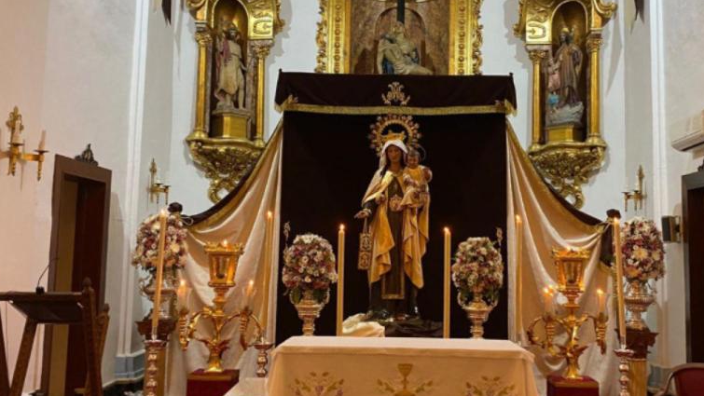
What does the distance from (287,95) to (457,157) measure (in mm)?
1925

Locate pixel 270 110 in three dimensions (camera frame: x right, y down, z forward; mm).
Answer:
(-1109, -1203, 10291)

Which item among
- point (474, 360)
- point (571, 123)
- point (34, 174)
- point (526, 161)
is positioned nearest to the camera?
point (474, 360)

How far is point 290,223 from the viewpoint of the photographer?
783cm

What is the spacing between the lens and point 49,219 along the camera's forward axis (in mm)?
7039

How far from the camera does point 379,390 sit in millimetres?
4471

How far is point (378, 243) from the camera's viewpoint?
7.39 metres

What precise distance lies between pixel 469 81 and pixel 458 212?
4.58 feet

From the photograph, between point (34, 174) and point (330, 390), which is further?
point (34, 174)

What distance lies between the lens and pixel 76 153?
754cm

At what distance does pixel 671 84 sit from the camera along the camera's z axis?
8.32 m

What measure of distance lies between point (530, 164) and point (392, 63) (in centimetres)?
303

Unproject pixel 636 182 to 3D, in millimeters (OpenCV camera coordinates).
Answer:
(3541, -197, 9135)

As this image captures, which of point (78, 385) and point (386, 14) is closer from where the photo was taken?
point (78, 385)

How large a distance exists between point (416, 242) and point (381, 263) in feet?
1.33

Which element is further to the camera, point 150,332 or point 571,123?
point 571,123

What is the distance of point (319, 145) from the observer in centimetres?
805

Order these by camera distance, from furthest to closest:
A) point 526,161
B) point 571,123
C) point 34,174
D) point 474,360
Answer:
point 571,123 > point 526,161 > point 34,174 > point 474,360

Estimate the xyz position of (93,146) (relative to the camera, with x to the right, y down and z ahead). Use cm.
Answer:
(-269, -54, 792)

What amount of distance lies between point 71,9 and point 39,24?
3.04ft

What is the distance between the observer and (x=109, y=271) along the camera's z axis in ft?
27.4

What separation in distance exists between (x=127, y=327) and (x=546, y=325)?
4661mm

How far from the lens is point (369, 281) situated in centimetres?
757
